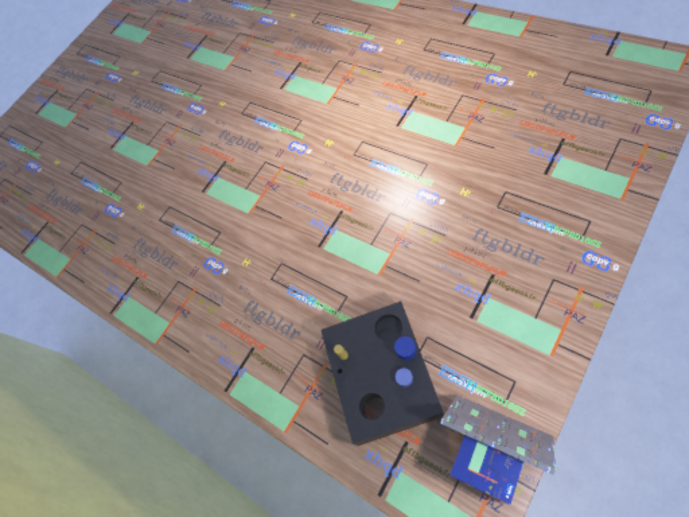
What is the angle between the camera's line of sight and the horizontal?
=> around 62°
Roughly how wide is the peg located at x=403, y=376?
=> around 30mm
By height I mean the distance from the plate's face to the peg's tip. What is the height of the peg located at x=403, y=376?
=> around 14mm
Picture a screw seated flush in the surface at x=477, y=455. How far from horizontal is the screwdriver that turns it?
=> around 90°
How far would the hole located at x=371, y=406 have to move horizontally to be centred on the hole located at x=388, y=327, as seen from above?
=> around 146mm
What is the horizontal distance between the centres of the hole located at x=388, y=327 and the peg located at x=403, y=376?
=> around 99mm
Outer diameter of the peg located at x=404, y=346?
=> around 37mm
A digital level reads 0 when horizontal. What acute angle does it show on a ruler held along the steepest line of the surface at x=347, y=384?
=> around 0°
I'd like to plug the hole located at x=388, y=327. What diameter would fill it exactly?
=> around 53mm
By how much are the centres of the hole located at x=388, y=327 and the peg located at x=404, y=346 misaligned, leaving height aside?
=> around 55mm
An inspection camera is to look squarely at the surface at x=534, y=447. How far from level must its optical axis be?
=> around 26°
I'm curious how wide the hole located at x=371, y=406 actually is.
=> around 46mm
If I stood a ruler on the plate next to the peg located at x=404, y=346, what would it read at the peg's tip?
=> around 27mm
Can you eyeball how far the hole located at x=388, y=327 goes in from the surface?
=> around 17mm
